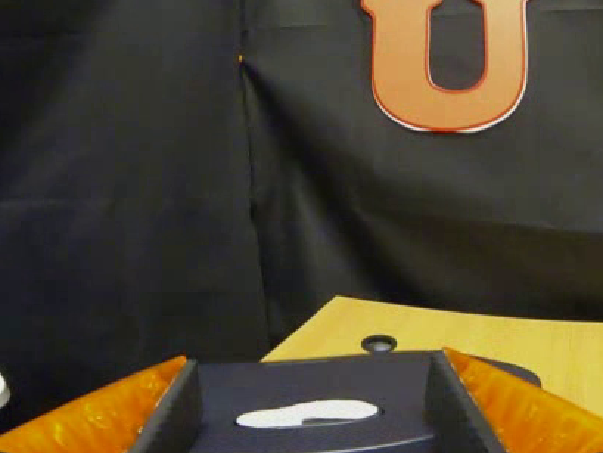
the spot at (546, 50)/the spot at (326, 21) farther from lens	the spot at (326, 21)
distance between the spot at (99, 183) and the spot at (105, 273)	202mm
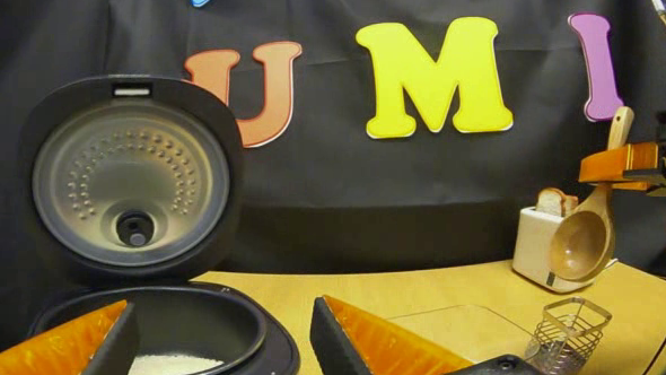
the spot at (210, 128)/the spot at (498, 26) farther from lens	the spot at (498, 26)
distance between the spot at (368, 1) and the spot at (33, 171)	782mm
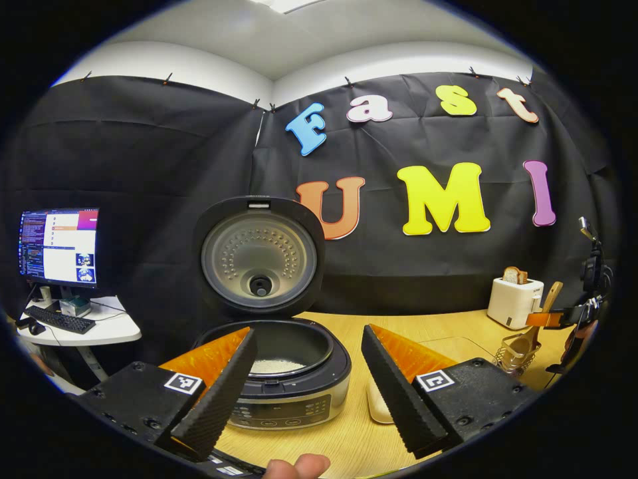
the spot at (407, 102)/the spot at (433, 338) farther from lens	the spot at (407, 102)
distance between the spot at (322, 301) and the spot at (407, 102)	1082mm
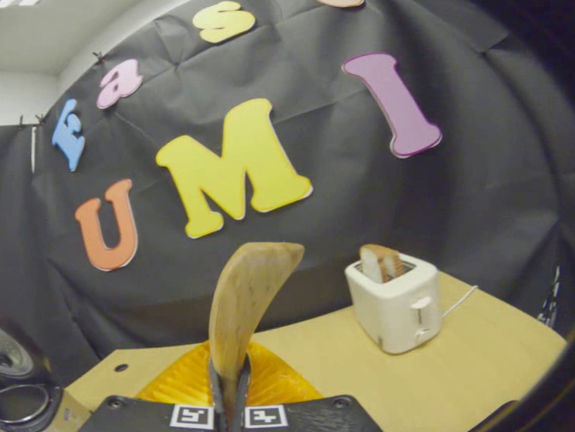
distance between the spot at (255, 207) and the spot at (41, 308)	1034mm
